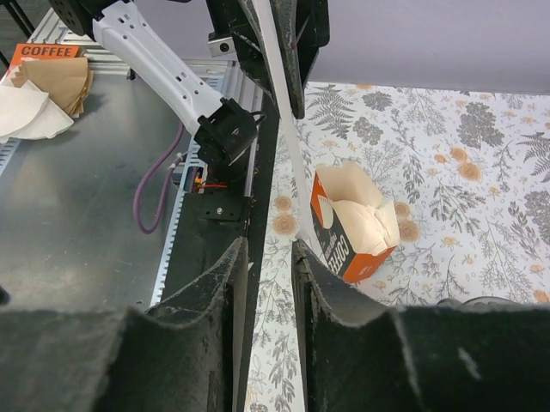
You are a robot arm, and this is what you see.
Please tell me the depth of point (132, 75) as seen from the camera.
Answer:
The camera is 741 millimeters from point (132, 75).
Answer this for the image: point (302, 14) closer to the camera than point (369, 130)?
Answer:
yes
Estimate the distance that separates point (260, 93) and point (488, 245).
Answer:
It comes to 515 millimeters.
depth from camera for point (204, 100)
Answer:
About 476 millimeters from the camera.
